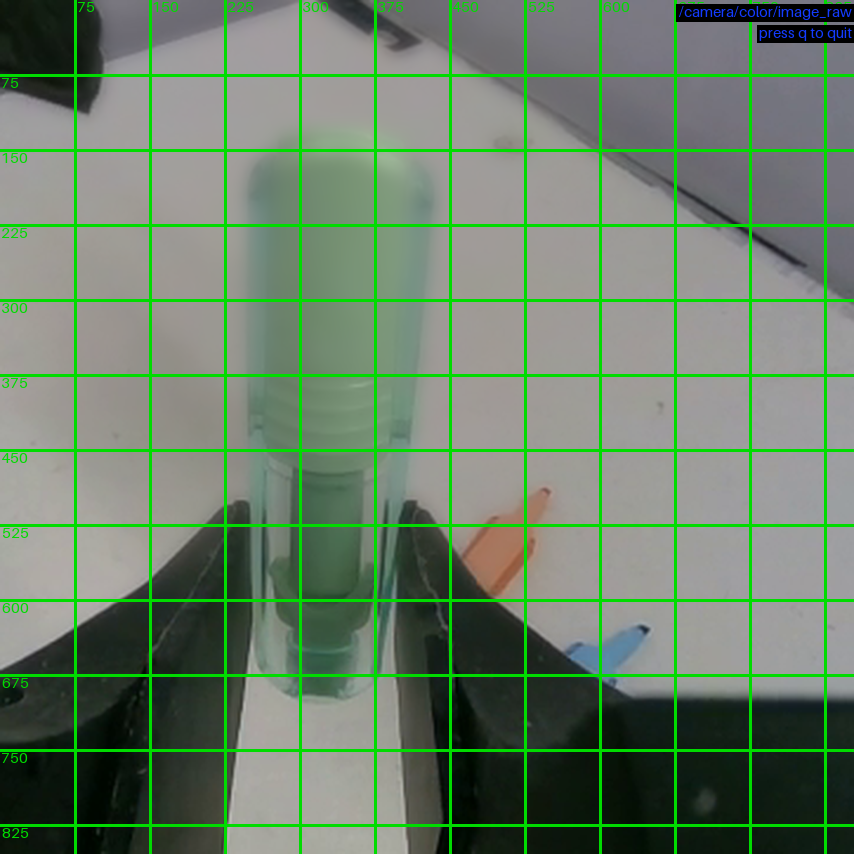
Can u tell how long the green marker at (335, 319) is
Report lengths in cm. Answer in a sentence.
In the real world, the longest dimension of the green marker at (335, 319) is about 8.6 cm.

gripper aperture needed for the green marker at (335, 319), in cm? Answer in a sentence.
The physical width of the green marker at (335, 319) comes out to 2.5 cm.

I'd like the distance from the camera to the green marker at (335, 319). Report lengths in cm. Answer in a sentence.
The green marker at (335, 319) has a depth from the camera of 13.0 cm.

